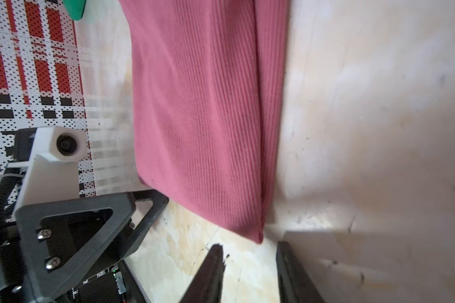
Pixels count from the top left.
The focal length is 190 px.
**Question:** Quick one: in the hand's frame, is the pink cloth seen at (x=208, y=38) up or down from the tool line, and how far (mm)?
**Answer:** It's 92 millimetres up in the gripper's frame.

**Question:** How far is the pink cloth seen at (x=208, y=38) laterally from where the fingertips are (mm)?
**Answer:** 17 millimetres left, roughly.

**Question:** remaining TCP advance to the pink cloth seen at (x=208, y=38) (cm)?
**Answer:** Approx. 3.5 centimetres.

